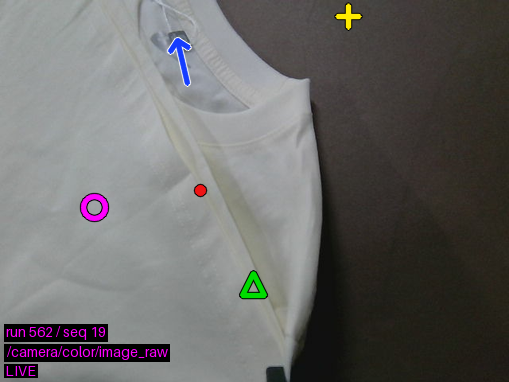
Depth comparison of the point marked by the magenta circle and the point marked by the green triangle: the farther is the point marked by the magenta circle.
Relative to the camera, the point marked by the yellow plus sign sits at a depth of 22 cm.
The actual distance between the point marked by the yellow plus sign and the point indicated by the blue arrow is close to 11 cm.
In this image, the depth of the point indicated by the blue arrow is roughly 25 cm.
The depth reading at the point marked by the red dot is 23 cm.
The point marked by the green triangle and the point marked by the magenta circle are 12 cm apart.
